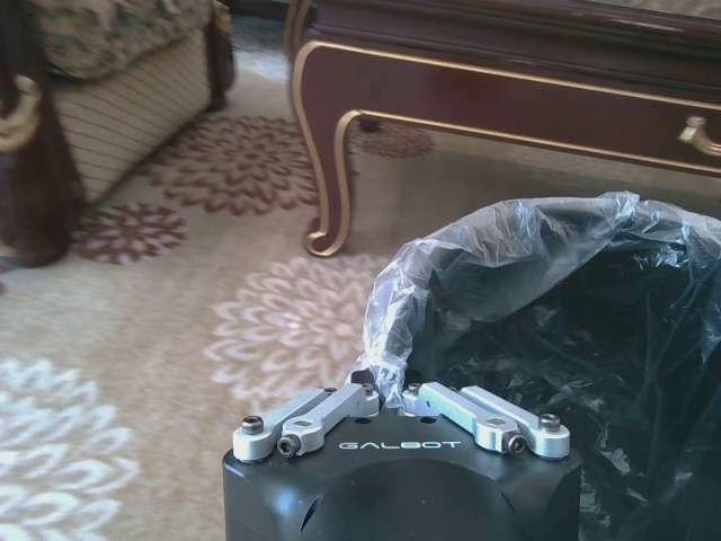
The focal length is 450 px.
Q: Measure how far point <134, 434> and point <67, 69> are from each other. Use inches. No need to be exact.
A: 24 inches
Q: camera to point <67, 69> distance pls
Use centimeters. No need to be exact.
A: 75 centimeters
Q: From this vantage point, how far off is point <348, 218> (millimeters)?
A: 868 millimeters
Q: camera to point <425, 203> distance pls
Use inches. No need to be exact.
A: 45 inches
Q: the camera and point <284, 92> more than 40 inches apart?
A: yes
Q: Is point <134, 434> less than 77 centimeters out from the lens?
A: yes
